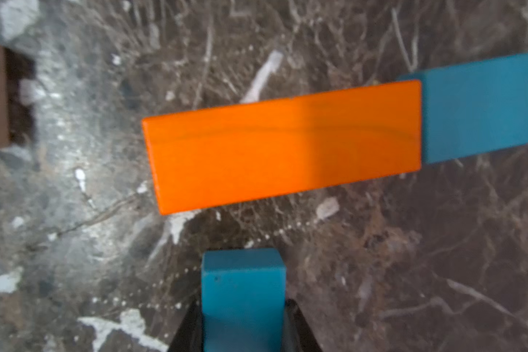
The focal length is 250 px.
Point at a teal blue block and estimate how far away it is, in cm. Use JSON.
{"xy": [243, 276], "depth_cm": 8.0}
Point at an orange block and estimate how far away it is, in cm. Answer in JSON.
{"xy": [235, 153], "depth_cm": 7.5}
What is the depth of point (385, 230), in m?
0.103
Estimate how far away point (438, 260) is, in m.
0.109
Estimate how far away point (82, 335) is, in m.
0.096
